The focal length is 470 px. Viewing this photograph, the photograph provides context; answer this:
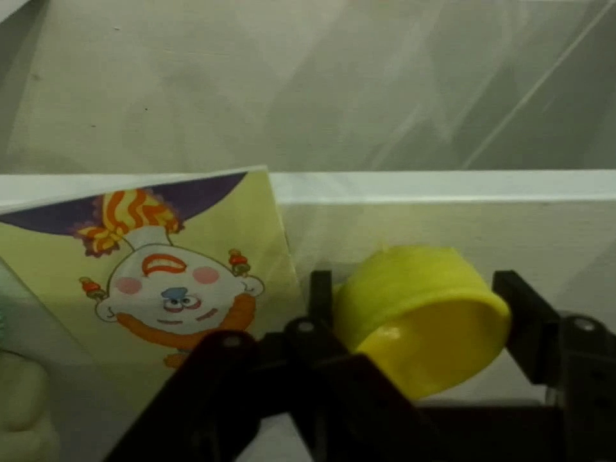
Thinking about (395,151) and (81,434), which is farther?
(395,151)

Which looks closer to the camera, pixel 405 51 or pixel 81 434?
pixel 81 434

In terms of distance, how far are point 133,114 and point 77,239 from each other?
31.3 centimetres

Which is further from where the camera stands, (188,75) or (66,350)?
(188,75)

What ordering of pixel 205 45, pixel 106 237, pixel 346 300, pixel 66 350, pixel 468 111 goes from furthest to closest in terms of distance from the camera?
pixel 468 111 → pixel 205 45 → pixel 66 350 → pixel 106 237 → pixel 346 300

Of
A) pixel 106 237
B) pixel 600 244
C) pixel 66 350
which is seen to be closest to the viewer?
pixel 106 237

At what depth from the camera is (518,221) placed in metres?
0.187

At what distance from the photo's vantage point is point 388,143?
0.486 meters

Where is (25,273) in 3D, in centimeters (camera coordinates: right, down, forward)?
(-10.6, 1.6, 18.3)

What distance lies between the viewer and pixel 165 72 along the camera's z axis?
0.429 meters

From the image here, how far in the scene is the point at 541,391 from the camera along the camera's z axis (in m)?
0.280

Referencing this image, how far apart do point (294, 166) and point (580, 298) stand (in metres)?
0.329

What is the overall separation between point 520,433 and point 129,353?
185mm

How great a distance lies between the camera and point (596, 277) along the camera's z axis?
213 millimetres

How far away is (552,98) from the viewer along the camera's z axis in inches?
18.13

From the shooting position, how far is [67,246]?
176 mm

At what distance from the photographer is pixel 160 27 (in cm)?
40.3

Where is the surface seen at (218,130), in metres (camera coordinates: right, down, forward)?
(-0.088, -0.099, 0.469)

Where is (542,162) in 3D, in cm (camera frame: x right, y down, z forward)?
(26.0, -7.6, 51.1)

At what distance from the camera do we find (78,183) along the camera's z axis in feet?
0.565

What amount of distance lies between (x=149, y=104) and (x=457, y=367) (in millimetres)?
388

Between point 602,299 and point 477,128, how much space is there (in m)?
0.291

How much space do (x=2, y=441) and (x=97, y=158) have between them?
34.2 cm
